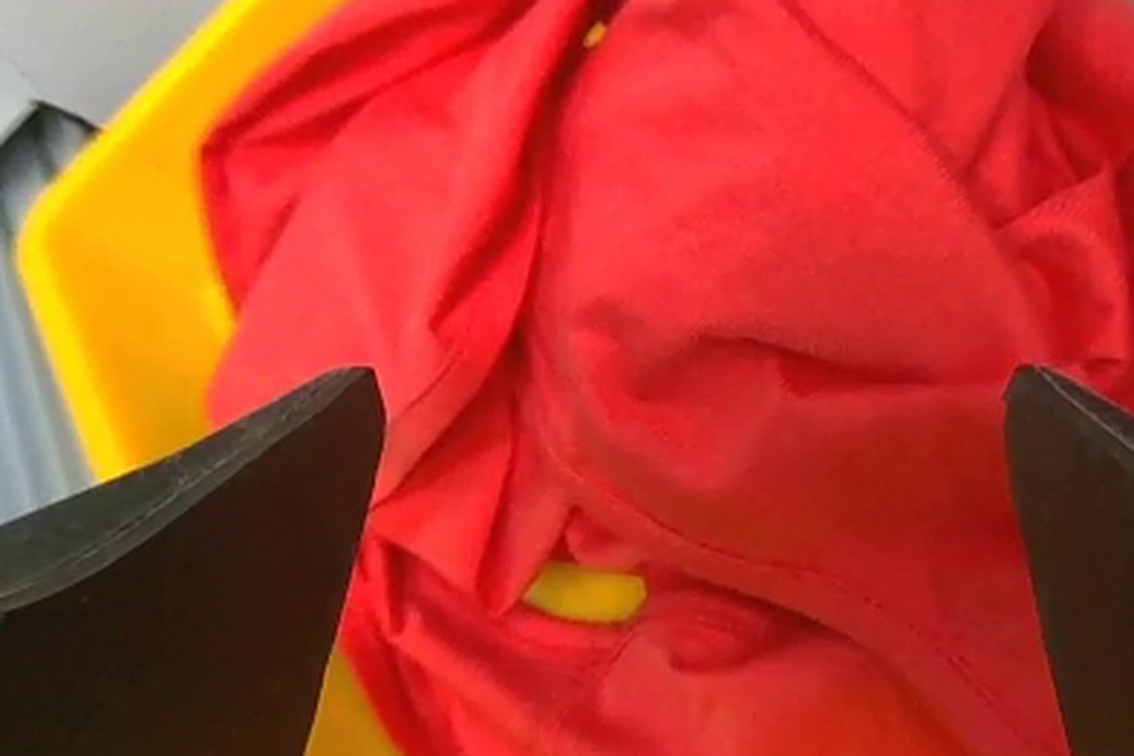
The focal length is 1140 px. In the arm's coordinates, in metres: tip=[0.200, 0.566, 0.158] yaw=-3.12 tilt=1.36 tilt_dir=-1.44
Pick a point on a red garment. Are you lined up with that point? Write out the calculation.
Red garment: pixel (693, 289)
Spot straight below the gripper: (845, 502)
Offset right in the image ≈ -0.016 m
Offset up in the image ≈ 0.032 m
Image right, in the arm's axes = (cos(yaw), sin(yaw)) = (cos(-3.12), sin(-3.12)) = (-1.000, -0.022)
Image up, in the arm's axes = (-sin(yaw), cos(yaw)) = (0.022, -1.000)
Move = offset right * image right + offset up * image up = -0.016 * (-1.000, -0.022) + 0.032 * (0.022, -1.000) = (0.017, -0.032) m
Target = tip + move = (0.200, 0.566) + (0.017, -0.032) = (0.217, 0.534) m
Distance to move = sqrt(0.017^2 + (-0.032)^2) = 0.036 m
Lined up (within 0.02 m)? 0.036 >= 0.02, so no
